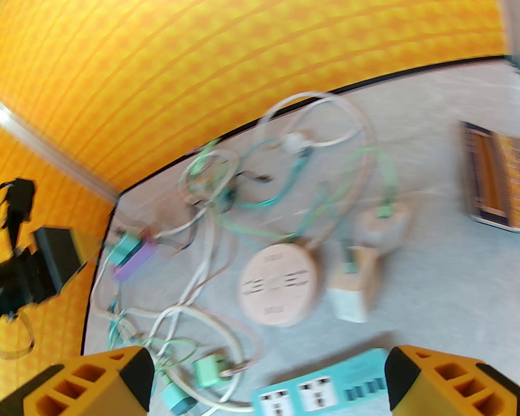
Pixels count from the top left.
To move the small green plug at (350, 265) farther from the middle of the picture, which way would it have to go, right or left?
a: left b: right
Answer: b
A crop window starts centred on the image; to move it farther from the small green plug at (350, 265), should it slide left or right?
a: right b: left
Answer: b
